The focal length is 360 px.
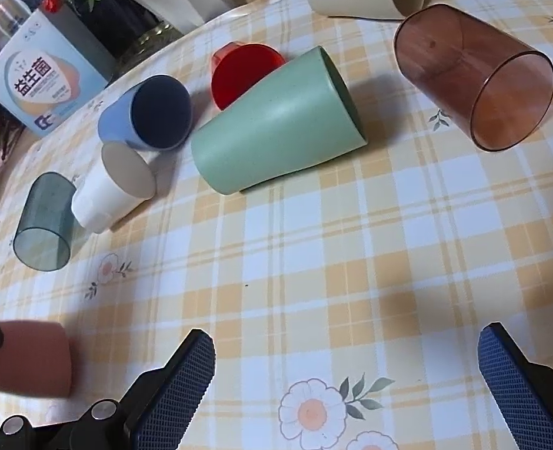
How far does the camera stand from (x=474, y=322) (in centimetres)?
15.7

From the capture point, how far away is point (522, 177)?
0.583ft

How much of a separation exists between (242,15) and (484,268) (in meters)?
0.430

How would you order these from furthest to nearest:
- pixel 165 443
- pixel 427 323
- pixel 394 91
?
pixel 394 91 > pixel 427 323 > pixel 165 443

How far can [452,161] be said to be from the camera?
0.205 m

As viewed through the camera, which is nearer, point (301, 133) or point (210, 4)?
point (301, 133)

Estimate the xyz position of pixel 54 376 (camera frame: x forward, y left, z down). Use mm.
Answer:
(244, 192, 120)

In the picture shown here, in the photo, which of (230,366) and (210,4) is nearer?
(230,366)

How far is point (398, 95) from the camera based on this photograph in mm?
251

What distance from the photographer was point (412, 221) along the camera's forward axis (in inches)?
7.85

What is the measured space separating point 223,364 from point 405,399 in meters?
0.111

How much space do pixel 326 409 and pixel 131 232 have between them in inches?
9.12

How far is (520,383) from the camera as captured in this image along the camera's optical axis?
7.0 centimetres

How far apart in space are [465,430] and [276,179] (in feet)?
0.664

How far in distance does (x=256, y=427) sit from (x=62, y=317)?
0.817 feet

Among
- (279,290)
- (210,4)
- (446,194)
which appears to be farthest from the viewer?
(210,4)

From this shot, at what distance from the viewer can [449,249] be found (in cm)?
18.1

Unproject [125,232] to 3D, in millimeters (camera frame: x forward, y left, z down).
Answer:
(321, 142, 6)

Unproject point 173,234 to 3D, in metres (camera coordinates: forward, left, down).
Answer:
(0.286, 0.084, 0.007)

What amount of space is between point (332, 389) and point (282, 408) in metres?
0.031

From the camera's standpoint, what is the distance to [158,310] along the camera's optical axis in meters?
0.258

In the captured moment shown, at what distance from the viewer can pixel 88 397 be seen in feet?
0.838

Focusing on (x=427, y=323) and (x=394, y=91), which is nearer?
(x=427, y=323)
